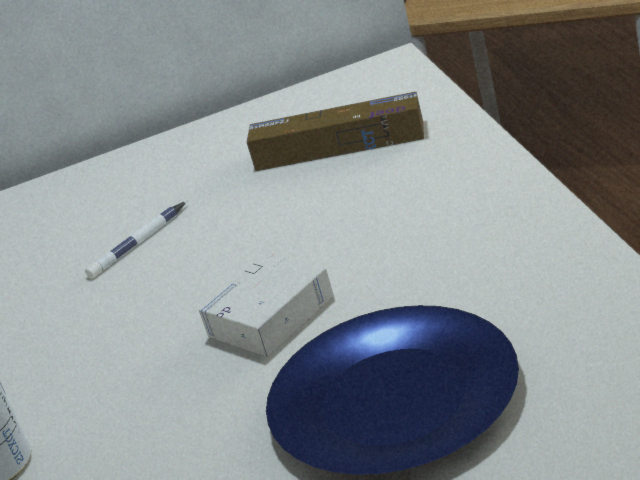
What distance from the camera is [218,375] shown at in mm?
1178

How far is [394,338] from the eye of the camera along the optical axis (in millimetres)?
1147

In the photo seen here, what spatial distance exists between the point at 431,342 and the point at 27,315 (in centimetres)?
44.4

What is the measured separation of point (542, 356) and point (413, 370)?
0.352 ft

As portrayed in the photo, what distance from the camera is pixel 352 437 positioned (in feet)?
3.47

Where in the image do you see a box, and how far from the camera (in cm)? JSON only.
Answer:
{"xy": [266, 303], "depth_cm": 119.5}

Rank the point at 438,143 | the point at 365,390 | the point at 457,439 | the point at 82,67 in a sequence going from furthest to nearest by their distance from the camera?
the point at 82,67 > the point at 438,143 > the point at 365,390 > the point at 457,439

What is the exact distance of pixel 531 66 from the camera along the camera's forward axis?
9.818 feet

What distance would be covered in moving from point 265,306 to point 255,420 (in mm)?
121

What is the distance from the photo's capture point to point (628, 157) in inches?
101.22

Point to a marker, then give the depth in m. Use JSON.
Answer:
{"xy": [133, 240], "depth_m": 1.397}

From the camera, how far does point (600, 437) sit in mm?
996

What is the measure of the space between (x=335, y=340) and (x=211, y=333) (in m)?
0.13

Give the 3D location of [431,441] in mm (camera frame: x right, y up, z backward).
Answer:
(86, -155, -1022)

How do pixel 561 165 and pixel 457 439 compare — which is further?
pixel 561 165

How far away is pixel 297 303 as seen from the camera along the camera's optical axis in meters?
1.20

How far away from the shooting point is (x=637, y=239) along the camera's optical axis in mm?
2337

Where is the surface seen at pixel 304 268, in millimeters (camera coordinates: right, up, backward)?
(-14, -26, -1228)

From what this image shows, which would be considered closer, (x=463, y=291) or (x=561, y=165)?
(x=463, y=291)
